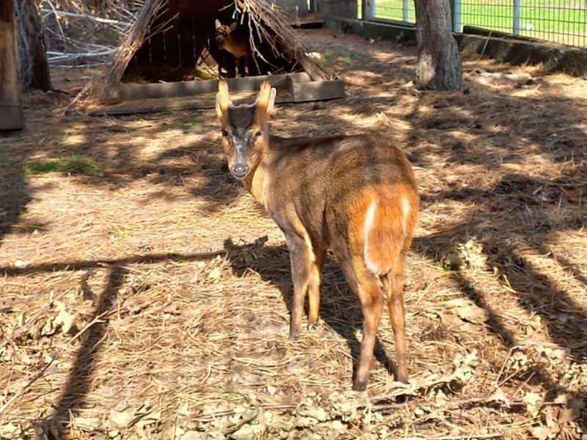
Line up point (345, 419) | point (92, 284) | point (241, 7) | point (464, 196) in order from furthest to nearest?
1. point (241, 7)
2. point (464, 196)
3. point (92, 284)
4. point (345, 419)

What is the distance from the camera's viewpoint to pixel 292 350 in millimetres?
4516

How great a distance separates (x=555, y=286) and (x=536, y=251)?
1.76 feet

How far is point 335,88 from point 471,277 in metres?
5.69

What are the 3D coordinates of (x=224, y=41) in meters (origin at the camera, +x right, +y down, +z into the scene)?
(-1.00, -2.59, 12.48)

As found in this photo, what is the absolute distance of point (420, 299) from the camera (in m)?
4.98

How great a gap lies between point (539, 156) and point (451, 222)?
1.83 metres

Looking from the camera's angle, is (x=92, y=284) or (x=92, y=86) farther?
(x=92, y=86)

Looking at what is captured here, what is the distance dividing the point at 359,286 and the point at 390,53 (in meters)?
11.0

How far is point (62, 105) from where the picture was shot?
10820mm

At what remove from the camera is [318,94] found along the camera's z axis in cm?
1050

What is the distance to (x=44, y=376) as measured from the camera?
4.26m

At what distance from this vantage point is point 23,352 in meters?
4.48

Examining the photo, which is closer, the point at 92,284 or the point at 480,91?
the point at 92,284

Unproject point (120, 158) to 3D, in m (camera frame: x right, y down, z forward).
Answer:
(-1.70, -0.61, 8.45)

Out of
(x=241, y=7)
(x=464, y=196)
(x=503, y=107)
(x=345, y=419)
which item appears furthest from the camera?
(x=241, y=7)

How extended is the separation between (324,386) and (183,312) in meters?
1.18

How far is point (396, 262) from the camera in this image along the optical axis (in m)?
3.97

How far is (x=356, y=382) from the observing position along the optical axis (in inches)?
158

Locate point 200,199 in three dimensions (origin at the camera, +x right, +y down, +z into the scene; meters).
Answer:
(-0.77, -0.17, 7.10)

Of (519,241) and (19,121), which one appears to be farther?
(19,121)

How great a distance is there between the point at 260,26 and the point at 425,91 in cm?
218

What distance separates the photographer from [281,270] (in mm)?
5520
